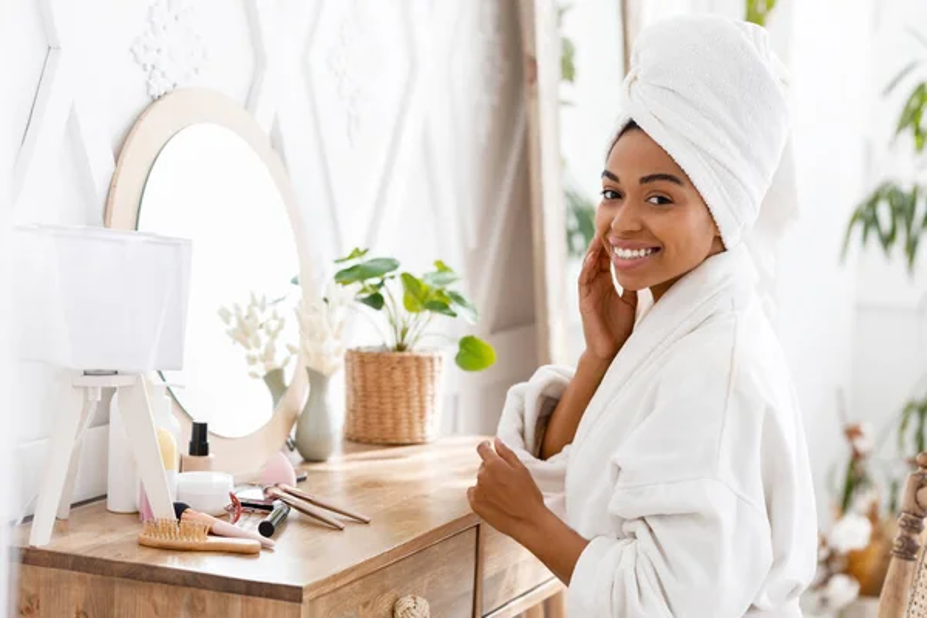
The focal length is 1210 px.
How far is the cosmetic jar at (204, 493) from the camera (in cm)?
181.2
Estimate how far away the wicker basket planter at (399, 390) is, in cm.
248.2
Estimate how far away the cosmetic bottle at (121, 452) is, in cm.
180.8
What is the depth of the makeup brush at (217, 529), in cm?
165.7
